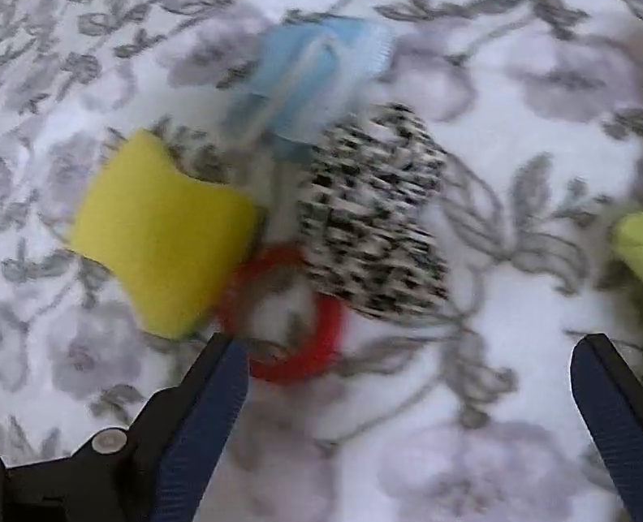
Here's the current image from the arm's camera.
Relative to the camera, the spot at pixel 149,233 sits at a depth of 215 mm.
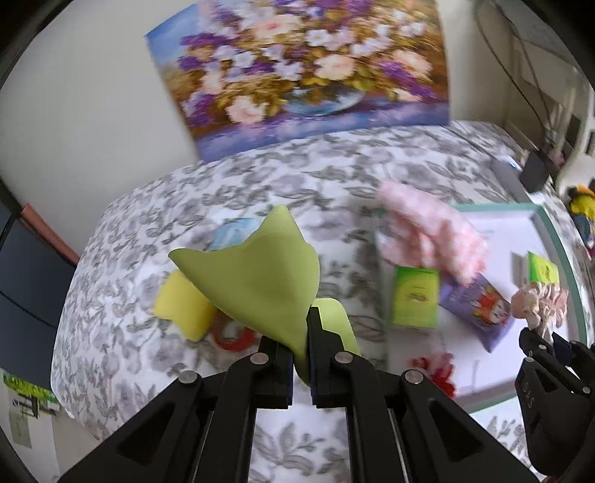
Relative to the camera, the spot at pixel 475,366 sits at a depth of 159 mm.
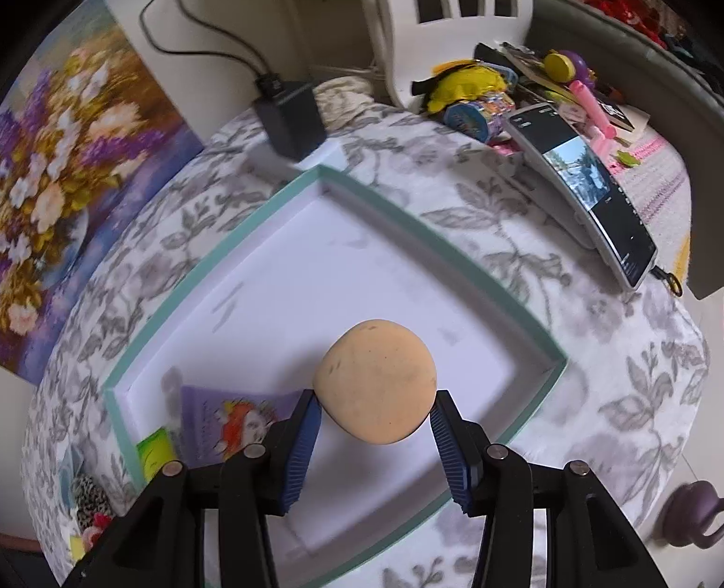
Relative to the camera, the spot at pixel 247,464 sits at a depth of 66 mm.
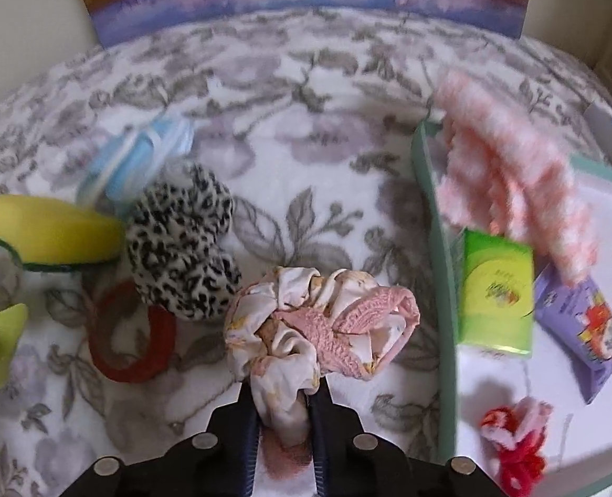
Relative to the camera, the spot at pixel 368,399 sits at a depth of 149 mm.
